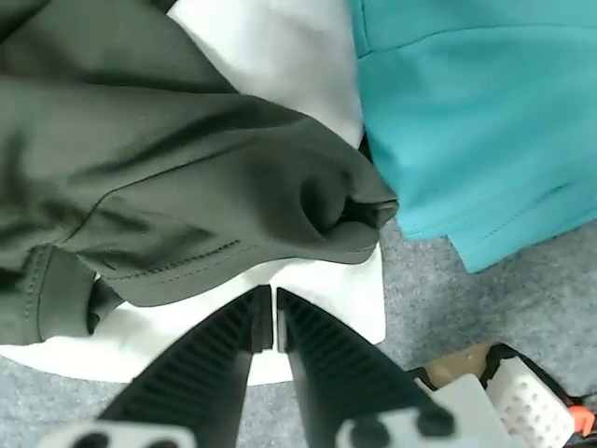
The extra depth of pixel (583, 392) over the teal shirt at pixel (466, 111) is 80 millimeters.
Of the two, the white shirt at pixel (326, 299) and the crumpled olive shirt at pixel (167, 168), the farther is the white shirt.
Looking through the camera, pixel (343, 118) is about 181 millimeters away.
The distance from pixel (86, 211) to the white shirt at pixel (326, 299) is 108 millimeters.
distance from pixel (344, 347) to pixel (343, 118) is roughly 111 millimeters
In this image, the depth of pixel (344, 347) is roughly 101 millimeters.
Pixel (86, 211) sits 153 millimeters from the camera.
